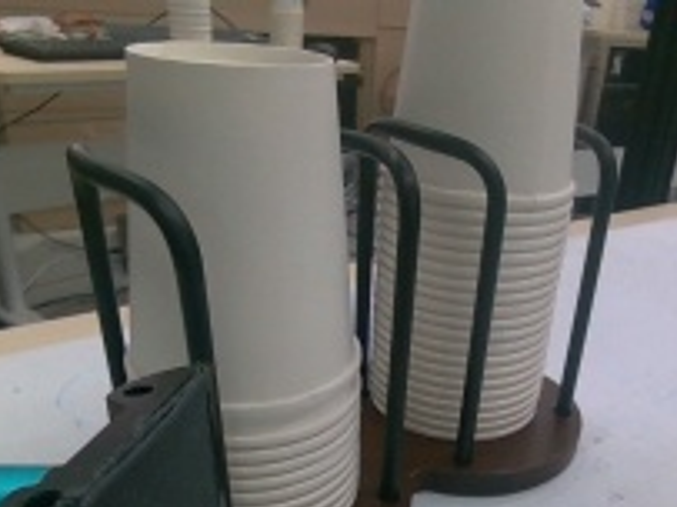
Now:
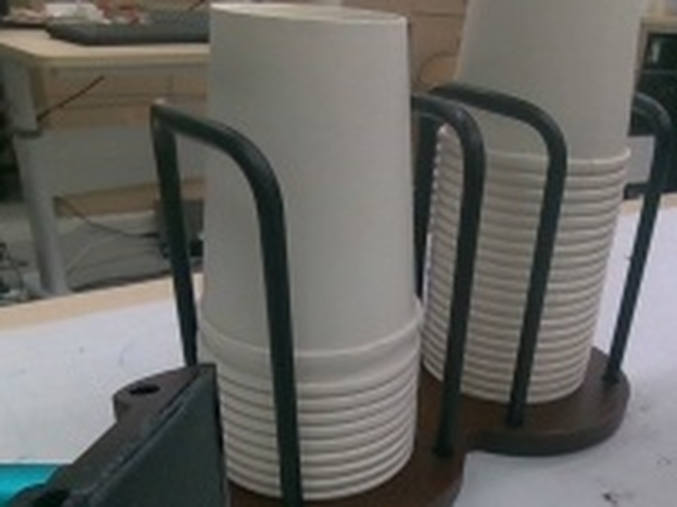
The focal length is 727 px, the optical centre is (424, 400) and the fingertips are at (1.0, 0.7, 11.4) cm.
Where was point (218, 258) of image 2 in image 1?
[142, 308]
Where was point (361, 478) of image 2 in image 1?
out of view
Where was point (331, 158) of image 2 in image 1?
[255, 207]
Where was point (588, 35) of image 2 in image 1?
[526, 69]
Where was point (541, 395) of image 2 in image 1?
[490, 431]
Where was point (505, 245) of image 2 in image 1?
[446, 282]
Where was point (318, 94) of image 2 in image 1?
[239, 142]
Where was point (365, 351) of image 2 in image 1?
[297, 401]
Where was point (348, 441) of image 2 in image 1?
[284, 493]
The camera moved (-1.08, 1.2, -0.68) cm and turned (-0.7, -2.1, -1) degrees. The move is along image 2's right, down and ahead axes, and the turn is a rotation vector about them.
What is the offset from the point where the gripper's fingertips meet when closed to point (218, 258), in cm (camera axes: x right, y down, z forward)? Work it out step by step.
Same point in image 1: (142, 308)
Lens distortion: small
Corrected for the turn = (142, 308) rotated by (0.7, 2.1, 1) degrees = (173, 296)
Parallax in x = 173 - 218 = -45 px
Pixels from centre = 173 - 424 = -251 px
Depth = (focal length * move right - pixels from centre * move ahead) / parallax = (727 * (-1.08) - (-251) * (-0.68)) / (-45) = (-785.16 - 170.68) / (-45) = -955.84 / (-45) = 21.2 cm
Right of the camera = (x - centre x) * depth / focal length = (218 - 424) * 21.2 / 727 = -6.0 cm
Down from the camera = (y - centre y) * depth / focal length = (258 - 400) * 21.2 / 727 = -4.1 cm
Offset = (right, down, depth) - fingertips = (-6.0, -4.1, 21.2) - (1.0, 0.7, 11.4) = (-7.0, -4.8, 9.8) cm
Between the fingers? no
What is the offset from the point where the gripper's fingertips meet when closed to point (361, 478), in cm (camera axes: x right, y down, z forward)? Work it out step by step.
Same point in image 1: out of view, so can't triangulate
Depth ≈ 24.5 cm
Right of the camera = (x - centre x) * depth / focal length = (361 - 424) * 24.5 / 727 = -2.1 cm
Down from the camera = (y - centre y) * depth / focal length = (478 - 400) * 24.5 / 727 = 2.6 cm
Offset = (right, down, depth) - fingertips = (-2.1, 2.6, 24.5) - (1.0, 0.7, 11.4) = (-3.1, 1.9, 13.1) cm
Between the fingers? no
